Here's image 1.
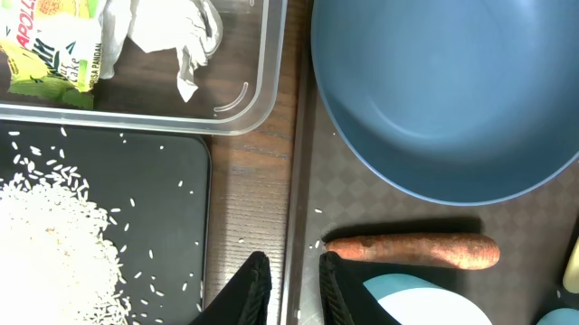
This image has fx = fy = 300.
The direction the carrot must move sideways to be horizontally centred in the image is left.
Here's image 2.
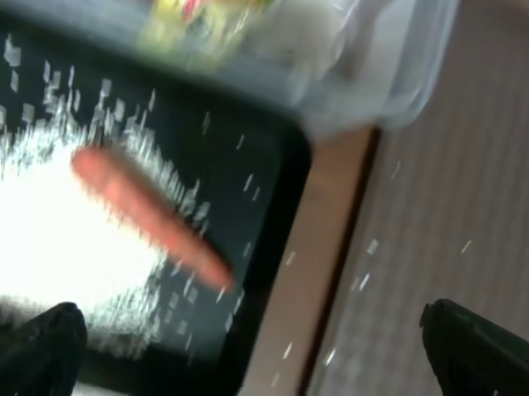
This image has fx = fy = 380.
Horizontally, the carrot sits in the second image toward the left.
